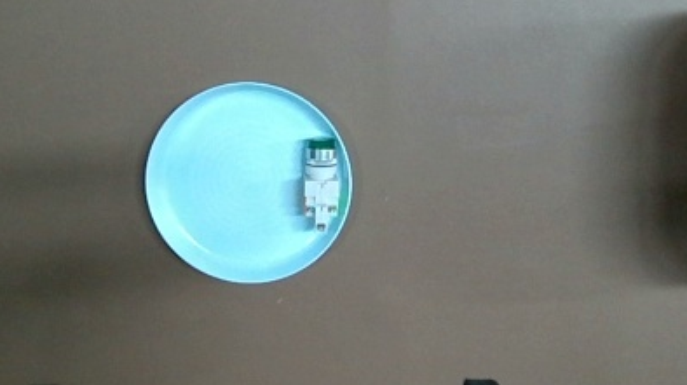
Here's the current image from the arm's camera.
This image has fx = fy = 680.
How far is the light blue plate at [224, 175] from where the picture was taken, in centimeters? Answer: about 62 cm
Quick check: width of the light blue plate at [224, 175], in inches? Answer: about 7 in
